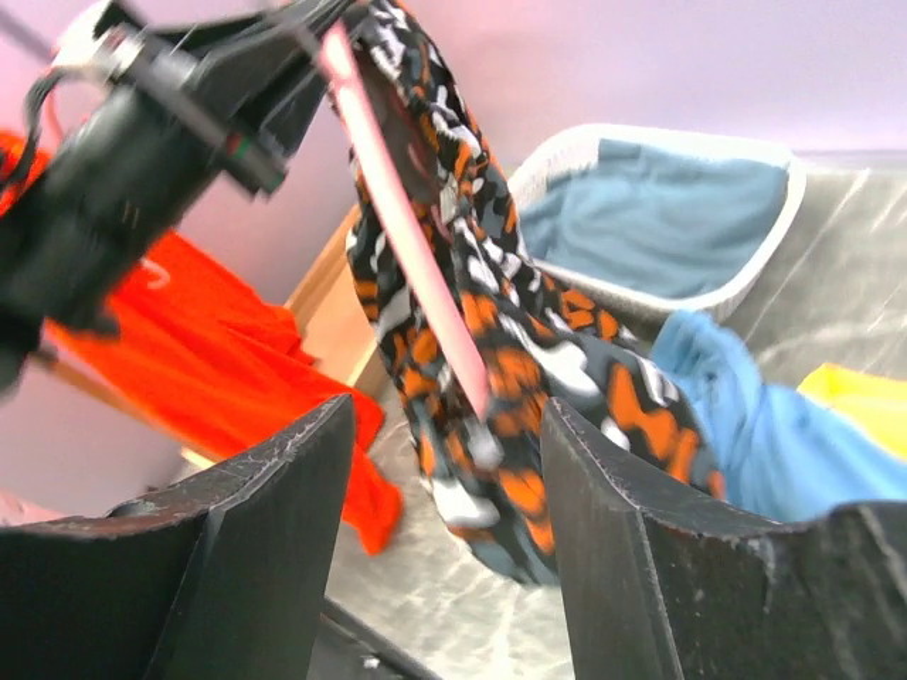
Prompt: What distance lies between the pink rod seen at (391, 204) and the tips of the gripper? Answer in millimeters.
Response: 92

